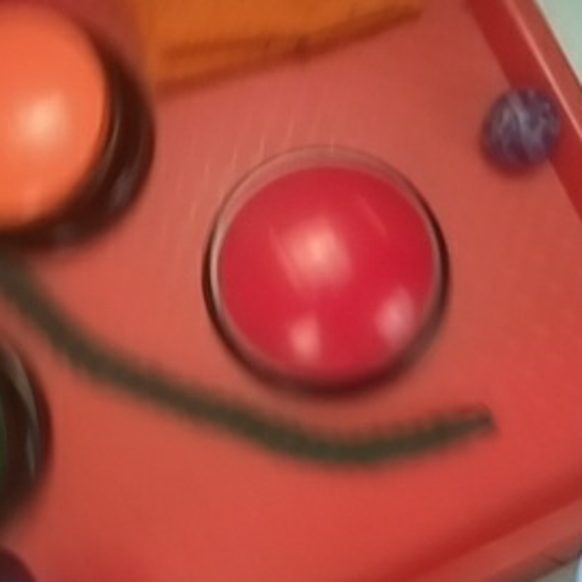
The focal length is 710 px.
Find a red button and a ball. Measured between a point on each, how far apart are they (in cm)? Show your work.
Red button: pixel (323, 269), depth ≈ 23.5 cm
Ball: pixel (522, 132), depth ≈ 24.0 cm
Gap across the image ≈ 8.3 cm
Depth gap = 24.0 − 23.5 = 0.5 cm
Distance = √(gap across the image² + depth gap²) = √(8.3² + 0.5²) = 8.3 cm
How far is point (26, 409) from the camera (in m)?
0.260
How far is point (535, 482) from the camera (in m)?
0.258
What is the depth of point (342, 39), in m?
0.268
